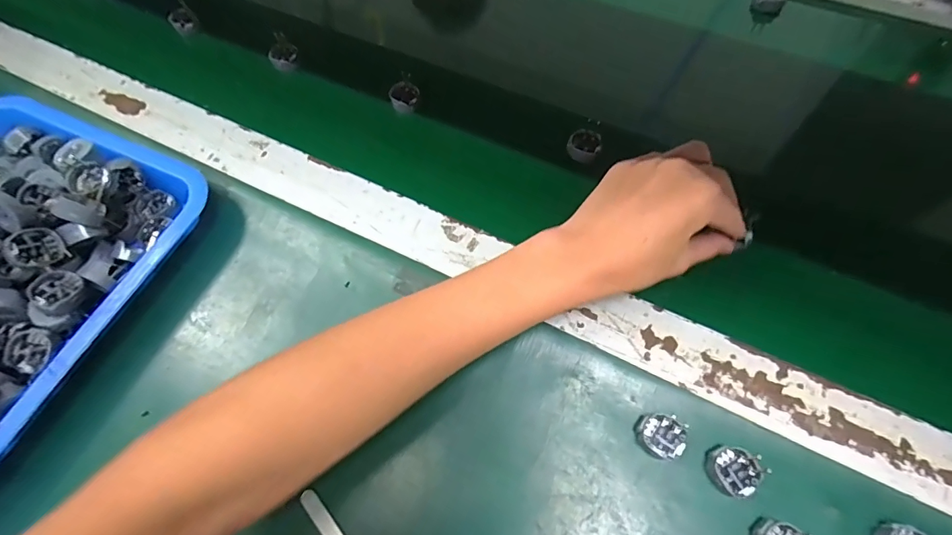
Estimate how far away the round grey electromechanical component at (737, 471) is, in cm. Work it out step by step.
Edges: (705, 470), (771, 471)
Real size ≈ 4.0 cm
Apparent size = √((771 - 705)² + (471 - 470)²) = 66 px
Focal length ≈ 460 px
Distance from the camera = focal length × real size / apparent size = 460 × 4.0 / 66 = 27.9 cm
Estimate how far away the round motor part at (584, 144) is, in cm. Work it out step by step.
Edges: (566, 147), (602, 147)
Real size ≈ 3.1 cm
Apparent size = 602 - 566 = 36 px
Distance from the camera = focal length × real size / apparent size = 460 × 3.1 / 36 = 39.6 cm
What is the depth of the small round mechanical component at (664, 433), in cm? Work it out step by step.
Edges: (634, 431), (687, 431)
Real size ≈ 3.3 cm
Apparent size = 687 - 634 = 53 px
Distance from the camera = focal length × real size / apparent size = 460 × 3.3 / 53 = 28.6 cm
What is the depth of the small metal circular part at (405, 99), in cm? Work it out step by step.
Edges: (403, 80), (403, 114)
Real size ≈ 3.1 cm
Apparent size = 114 - 80 = 34 px
Distance from the camera = focal length × real size / apparent size = 460 × 3.1 / 34 = 41.9 cm
